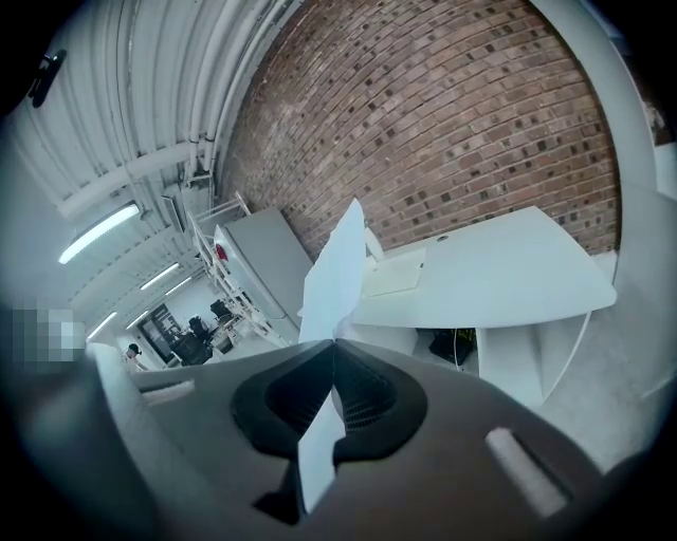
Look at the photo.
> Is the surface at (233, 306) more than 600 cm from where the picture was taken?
No.
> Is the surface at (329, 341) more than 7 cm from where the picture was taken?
Yes.
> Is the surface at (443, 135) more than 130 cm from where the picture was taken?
No.
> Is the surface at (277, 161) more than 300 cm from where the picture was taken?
No.
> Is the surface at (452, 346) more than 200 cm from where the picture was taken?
No.
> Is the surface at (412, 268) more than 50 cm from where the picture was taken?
Yes.
